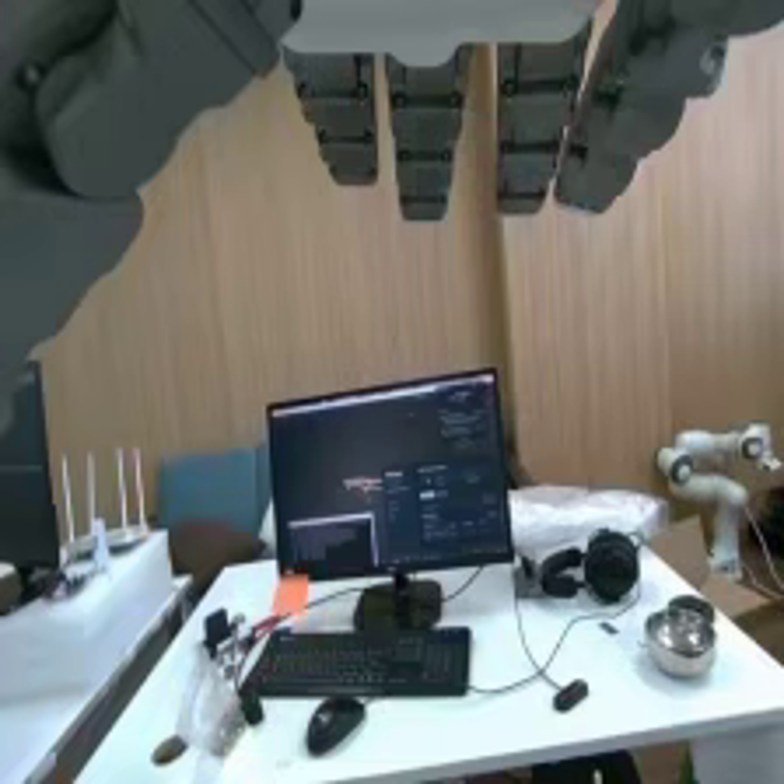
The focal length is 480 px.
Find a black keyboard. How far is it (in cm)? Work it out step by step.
Pixel: (358, 663)
Edges: (253, 665), (466, 661)
Size in the image = sqrt((466 - 253)^2 + (665 - 661)^2) = 213 px
Real size: about 44.3 cm
Depth = focal length * real size / size in the image = 480 * 44.3 / 213 = 99.8 cm
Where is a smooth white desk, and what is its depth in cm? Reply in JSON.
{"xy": [523, 705], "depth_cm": 81.6}
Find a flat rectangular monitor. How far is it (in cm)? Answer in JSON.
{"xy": [390, 481], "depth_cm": 110.6}
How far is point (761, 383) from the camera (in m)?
2.79
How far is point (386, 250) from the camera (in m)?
2.79
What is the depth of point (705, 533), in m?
2.73
